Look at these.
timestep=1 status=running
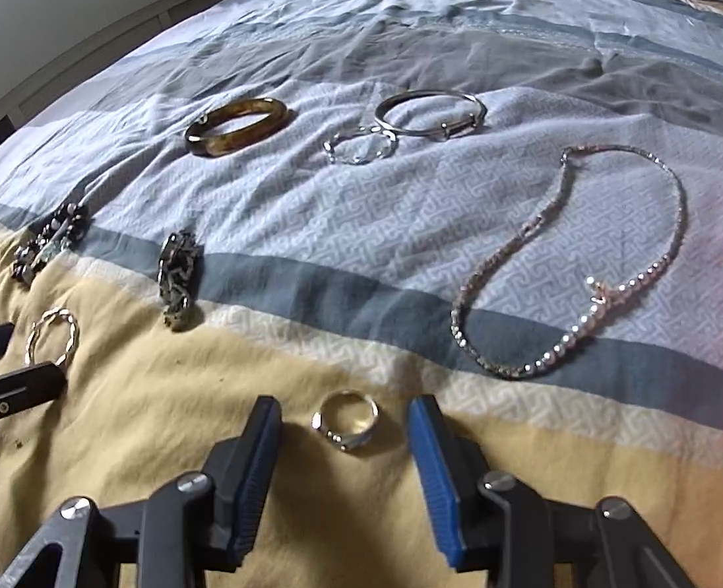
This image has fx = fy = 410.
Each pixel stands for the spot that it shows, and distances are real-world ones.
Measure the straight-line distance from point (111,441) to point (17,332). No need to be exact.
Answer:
roughly 12 cm
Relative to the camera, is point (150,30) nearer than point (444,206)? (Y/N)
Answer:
N
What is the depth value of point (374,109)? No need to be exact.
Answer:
roughly 24 cm
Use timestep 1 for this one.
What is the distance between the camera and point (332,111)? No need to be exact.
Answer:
roughly 25 cm
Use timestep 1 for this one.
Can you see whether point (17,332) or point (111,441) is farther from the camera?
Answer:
point (17,332)
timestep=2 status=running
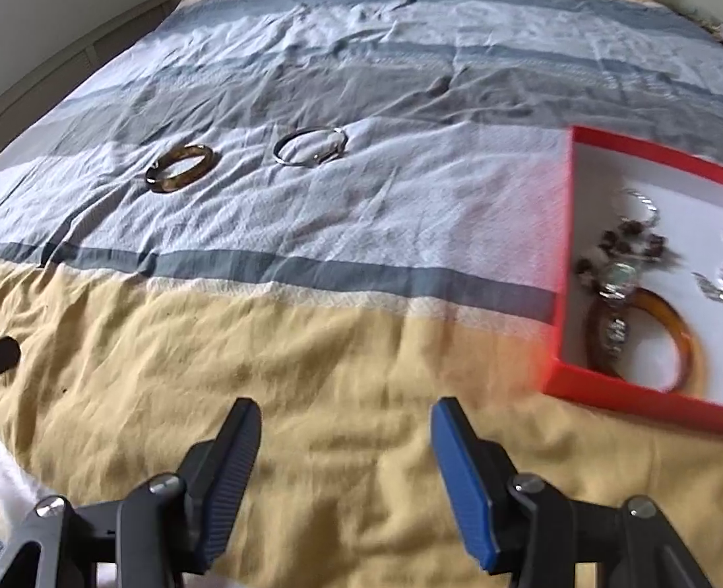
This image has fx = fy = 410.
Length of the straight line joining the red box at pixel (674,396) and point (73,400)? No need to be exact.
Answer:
roughly 35 cm
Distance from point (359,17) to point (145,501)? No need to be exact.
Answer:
roughly 81 cm
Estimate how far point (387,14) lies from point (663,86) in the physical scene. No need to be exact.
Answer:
roughly 51 cm
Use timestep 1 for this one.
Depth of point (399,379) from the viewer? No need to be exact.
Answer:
roughly 12 cm
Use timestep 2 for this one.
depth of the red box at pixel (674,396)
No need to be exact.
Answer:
roughly 14 cm
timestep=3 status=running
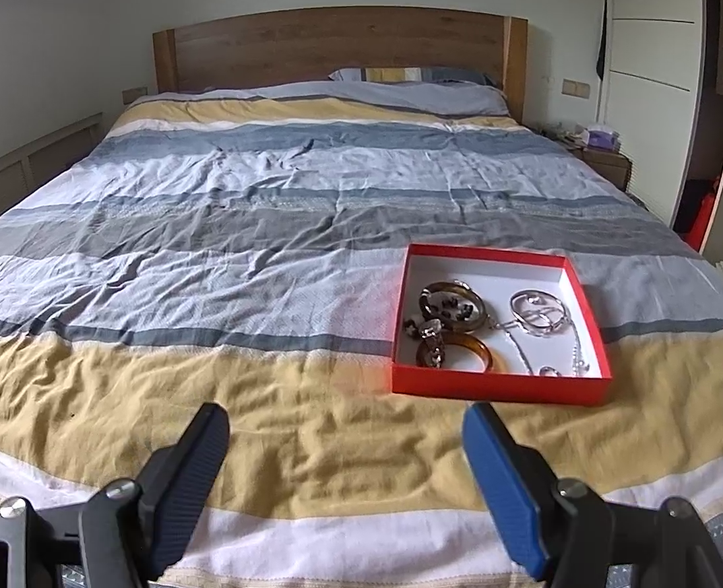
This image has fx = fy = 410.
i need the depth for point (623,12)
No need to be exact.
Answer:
roughly 133 cm
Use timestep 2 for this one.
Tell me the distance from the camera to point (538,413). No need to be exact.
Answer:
roughly 18 cm
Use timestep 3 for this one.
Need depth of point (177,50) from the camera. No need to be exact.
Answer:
roughly 164 cm
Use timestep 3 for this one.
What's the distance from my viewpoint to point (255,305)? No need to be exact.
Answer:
roughly 45 cm
